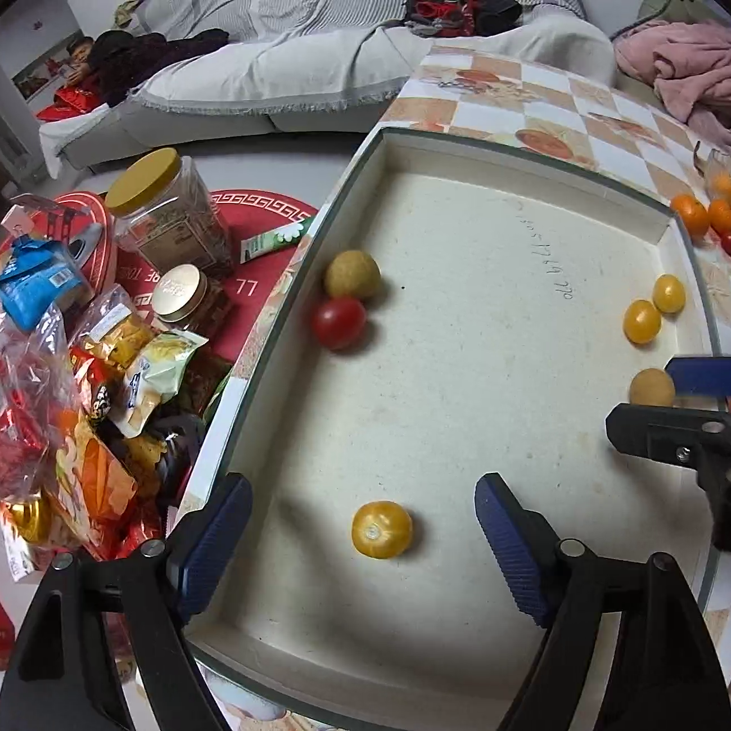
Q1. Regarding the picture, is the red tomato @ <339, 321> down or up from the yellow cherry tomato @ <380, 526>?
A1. up

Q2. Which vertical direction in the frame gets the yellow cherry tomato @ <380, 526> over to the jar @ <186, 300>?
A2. up

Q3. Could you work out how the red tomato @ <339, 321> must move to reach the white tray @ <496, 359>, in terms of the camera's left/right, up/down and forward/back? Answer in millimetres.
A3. right 70; down 15; forward 4

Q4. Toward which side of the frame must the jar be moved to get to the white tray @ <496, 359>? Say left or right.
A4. right

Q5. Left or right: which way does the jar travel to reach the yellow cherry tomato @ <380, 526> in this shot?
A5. right

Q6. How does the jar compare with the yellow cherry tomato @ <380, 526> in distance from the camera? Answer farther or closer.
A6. farther

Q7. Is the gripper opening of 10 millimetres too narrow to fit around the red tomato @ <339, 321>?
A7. yes

